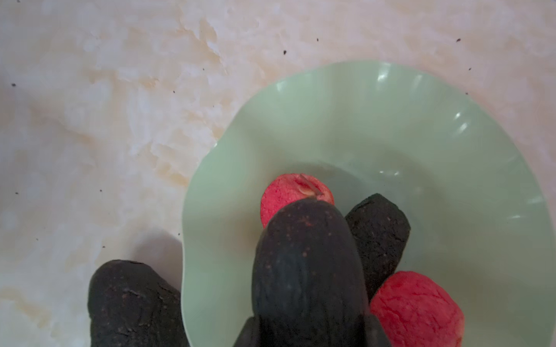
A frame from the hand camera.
How distant is point column 503, row 24 from point column 292, row 261 in centimetres? Number only. 31.5
Point column 292, row 261 — depth in centimetres? Number only. 8.6
Figure out the depth difference between point column 60, row 179 and the closer point column 444, row 155
I need it in centimetres. Number only. 7.3
From where this photo was taken, how far away is point column 503, row 24 in centimetres? Number only. 23.8
distance camera point column 349, row 140
I need it in centimetres. Number only. 20.5
Who's closer to the camera, point column 17, row 293 or point column 25, row 20? point column 17, row 293
